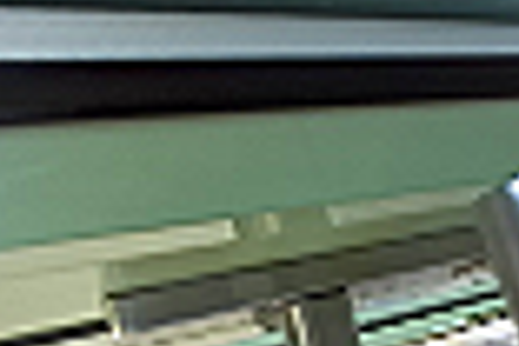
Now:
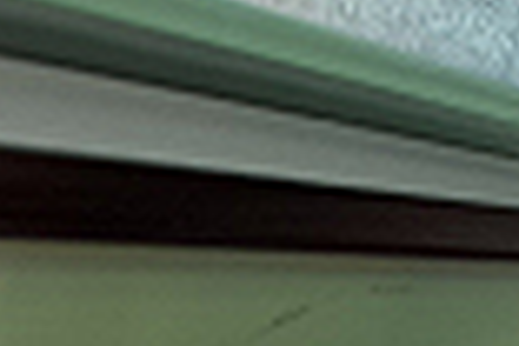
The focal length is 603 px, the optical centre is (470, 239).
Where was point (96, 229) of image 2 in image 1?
moved
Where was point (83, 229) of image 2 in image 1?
moved
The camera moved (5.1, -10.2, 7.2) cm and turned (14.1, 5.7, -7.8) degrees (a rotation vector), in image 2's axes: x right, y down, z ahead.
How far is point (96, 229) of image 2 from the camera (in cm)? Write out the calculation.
In image 1: it moved, so can't triangulate
Depth ≈ 11.5 cm
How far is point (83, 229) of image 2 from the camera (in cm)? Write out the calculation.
In image 1: it moved, so can't triangulate
Depth ≈ 11.4 cm
